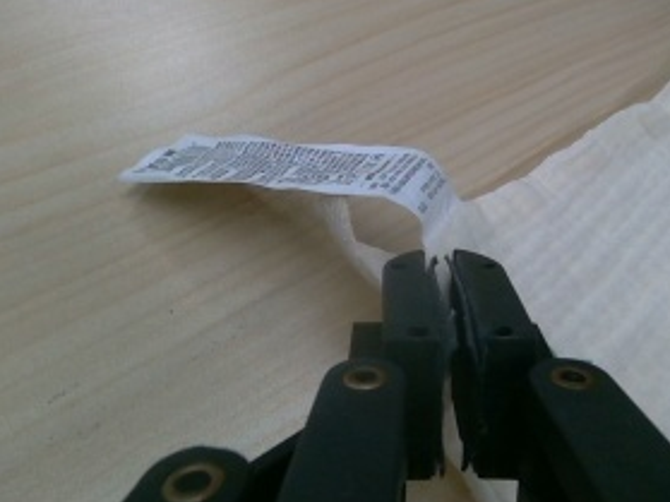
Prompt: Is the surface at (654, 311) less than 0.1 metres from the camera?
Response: no

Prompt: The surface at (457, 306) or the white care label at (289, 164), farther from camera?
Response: The white care label at (289, 164) is deeper.

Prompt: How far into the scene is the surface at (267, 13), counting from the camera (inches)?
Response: It's roughly 8.0 inches from the lens.

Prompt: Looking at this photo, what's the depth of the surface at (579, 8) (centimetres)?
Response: Somewhere near 22.8 centimetres.

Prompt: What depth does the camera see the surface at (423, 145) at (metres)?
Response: Roughly 0.171 metres.

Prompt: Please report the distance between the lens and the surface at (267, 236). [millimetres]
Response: Around 146 millimetres.

